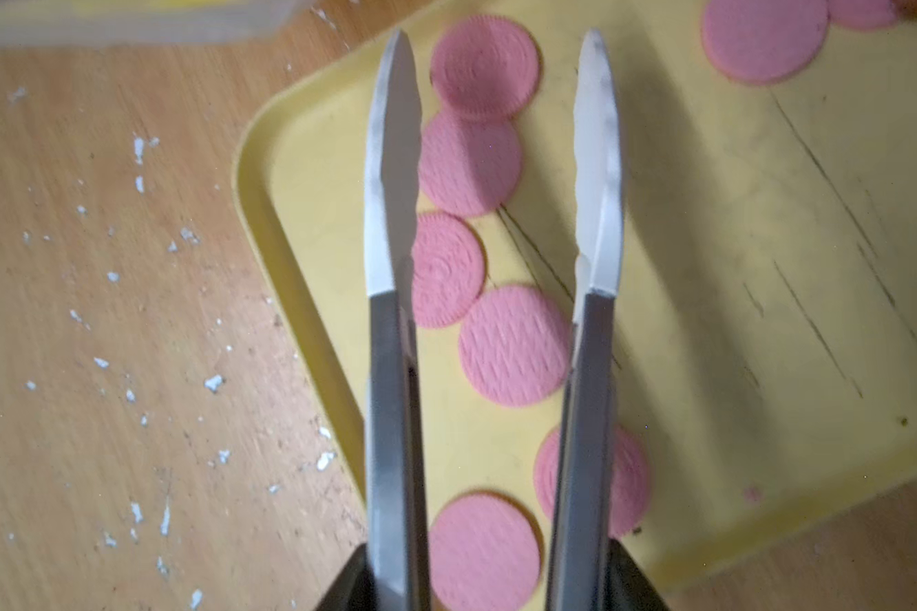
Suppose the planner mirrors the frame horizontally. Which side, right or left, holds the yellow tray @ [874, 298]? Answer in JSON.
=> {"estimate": "left"}
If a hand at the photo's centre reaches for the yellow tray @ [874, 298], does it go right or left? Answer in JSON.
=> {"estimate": "right"}
